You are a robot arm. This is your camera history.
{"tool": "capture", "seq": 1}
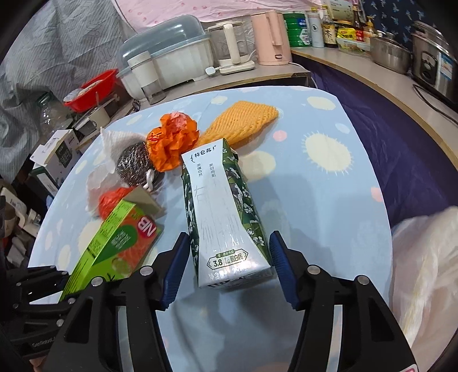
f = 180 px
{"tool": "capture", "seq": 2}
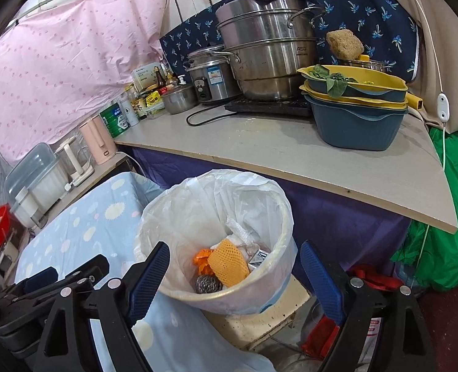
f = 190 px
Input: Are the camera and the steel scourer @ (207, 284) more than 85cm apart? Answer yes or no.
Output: No
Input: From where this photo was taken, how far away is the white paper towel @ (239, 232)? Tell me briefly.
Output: Roughly 38cm.
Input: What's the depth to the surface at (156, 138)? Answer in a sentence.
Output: That's 63cm.
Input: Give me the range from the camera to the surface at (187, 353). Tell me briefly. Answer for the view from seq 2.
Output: Approximately 16cm.
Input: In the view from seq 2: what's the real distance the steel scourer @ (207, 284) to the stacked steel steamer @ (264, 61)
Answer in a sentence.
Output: It's about 54cm.
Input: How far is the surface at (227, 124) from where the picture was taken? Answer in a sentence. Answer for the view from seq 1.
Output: It's roughly 22cm from the lens.
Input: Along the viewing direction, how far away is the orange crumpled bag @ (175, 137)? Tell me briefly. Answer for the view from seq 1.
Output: 18cm.
